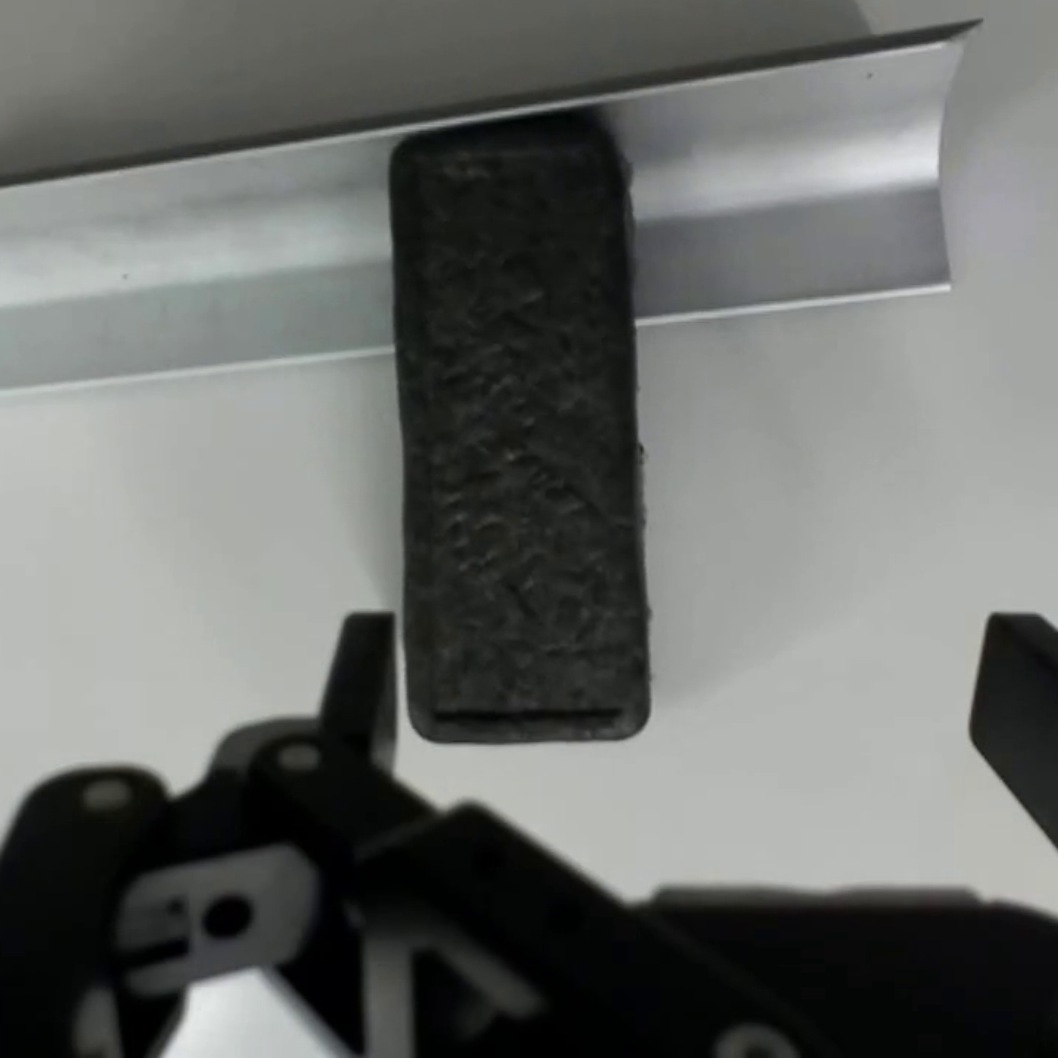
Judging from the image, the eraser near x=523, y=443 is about 5 in long.
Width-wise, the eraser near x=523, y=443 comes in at 2 in.
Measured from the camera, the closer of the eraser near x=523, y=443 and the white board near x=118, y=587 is the eraser.
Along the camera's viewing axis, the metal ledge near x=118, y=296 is 11 in out.
